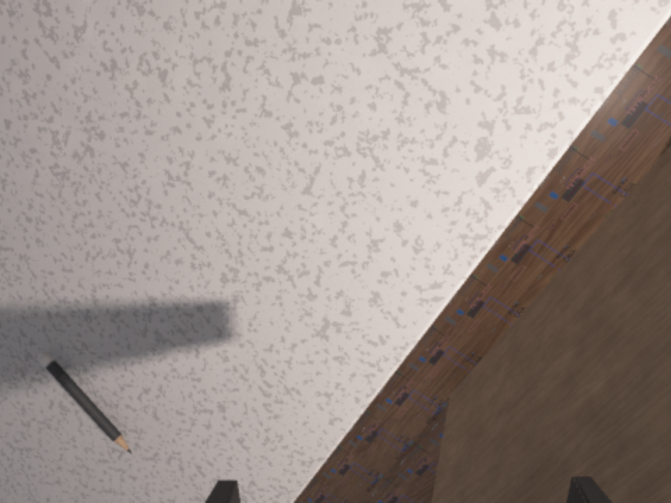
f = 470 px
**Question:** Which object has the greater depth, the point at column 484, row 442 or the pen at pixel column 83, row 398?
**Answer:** The point at column 484, row 442 is farther.

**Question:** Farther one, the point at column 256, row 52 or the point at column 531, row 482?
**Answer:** The point at column 531, row 482 is more distant.

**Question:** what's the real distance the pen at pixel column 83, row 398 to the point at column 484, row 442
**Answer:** Around 84.0cm.

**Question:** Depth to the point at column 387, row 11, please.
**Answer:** 19.3cm.

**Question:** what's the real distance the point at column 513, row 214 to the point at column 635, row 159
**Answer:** Around 99.3cm.

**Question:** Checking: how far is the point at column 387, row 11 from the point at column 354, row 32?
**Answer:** About 1.6cm apart.

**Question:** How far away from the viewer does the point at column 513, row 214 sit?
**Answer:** About 20.6cm from the camera.

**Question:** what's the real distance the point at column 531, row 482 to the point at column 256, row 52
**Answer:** It comes to 75.8cm.

